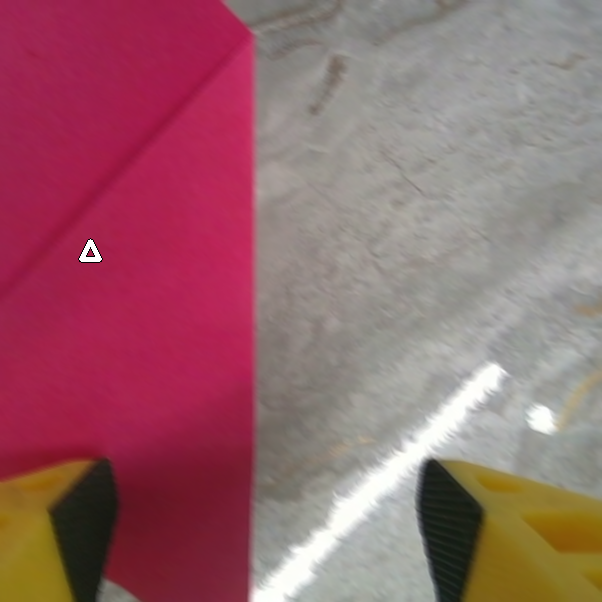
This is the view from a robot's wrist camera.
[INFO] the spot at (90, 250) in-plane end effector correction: left: 1.3in / up: 1.6in
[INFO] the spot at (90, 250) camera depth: 3.7in
